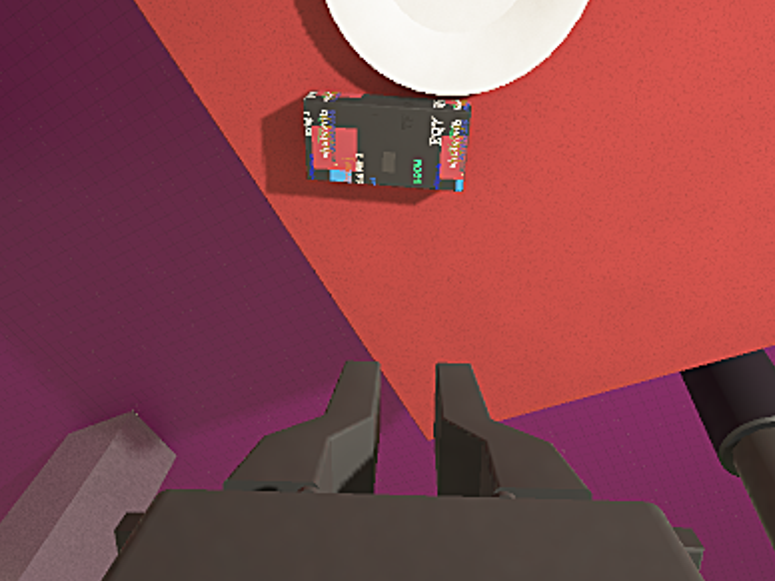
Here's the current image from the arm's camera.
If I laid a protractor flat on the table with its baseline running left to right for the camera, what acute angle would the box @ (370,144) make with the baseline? 2°
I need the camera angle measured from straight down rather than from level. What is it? 34°
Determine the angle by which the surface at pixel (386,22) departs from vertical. 70°
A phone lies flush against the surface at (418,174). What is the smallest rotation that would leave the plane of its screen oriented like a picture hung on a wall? 90°
